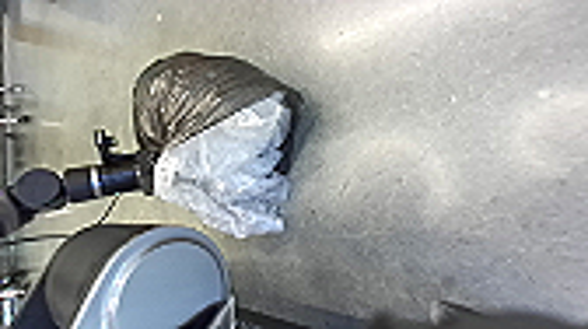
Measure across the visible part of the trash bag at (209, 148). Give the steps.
Real size ≈ 24.2 cm
Opposite edges: (201, 218), (221, 58)
Size in the image = √((221 − 201)² + (218 − 58)²) = 161 px
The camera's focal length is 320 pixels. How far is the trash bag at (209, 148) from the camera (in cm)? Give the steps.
Distance from the camera = focal length × real size / size in the image = 320 × 24.2 / 161 = 48.1 cm
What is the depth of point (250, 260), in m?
0.651
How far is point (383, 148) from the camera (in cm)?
46.0
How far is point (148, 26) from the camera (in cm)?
96.2
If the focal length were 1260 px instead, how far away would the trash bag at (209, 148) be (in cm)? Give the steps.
Distance from the camera = focal length × real size / size in the image = 1260 × 24.2 / 161 = 189.4 cm
